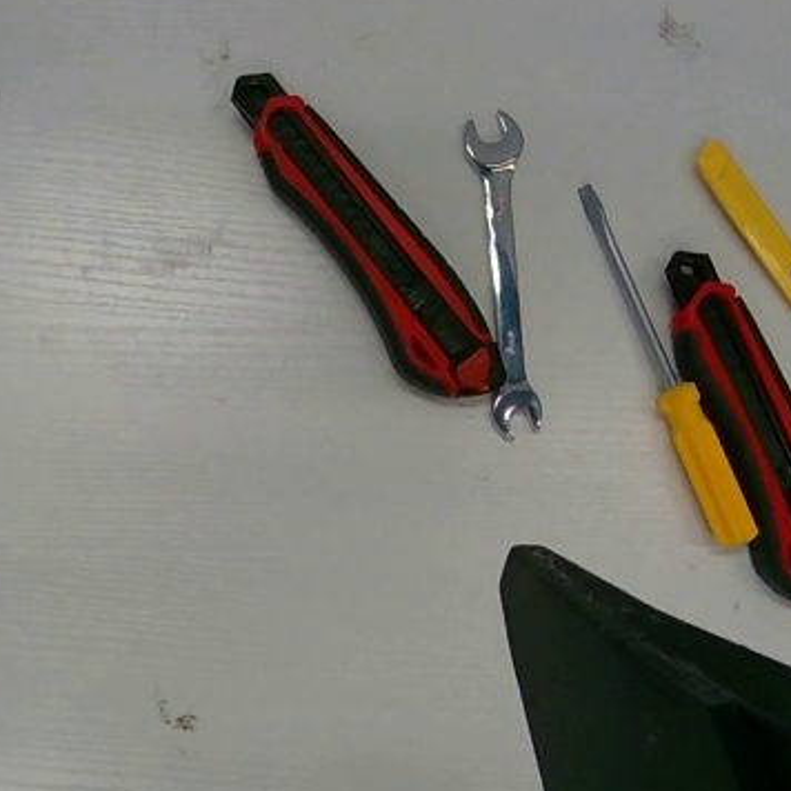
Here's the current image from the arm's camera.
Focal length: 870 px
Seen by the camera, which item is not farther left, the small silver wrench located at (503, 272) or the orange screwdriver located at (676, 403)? the orange screwdriver
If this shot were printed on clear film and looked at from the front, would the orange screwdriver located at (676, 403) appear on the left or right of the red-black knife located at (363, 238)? right
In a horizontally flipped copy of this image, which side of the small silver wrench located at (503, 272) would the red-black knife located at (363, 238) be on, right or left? right
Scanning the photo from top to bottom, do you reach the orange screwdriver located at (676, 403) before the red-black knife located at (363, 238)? no
